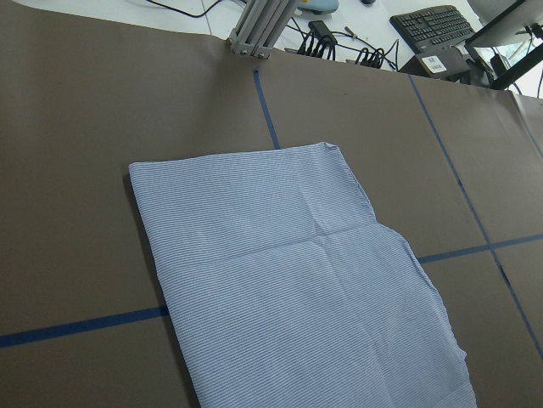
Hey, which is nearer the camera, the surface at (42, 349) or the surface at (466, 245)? The surface at (42, 349) is in front.
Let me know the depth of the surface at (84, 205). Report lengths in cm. Somewhere near 41.4 centimeters.
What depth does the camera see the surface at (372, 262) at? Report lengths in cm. About 55.5 centimeters from the camera.
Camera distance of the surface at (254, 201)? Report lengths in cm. Roughly 51.1 centimeters from the viewpoint.
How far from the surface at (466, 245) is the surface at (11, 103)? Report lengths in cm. It's about 69.6 centimeters.
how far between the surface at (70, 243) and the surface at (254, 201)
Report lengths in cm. About 21.8 centimeters.
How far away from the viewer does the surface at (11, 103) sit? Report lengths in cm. Maybe 42.6 centimeters.
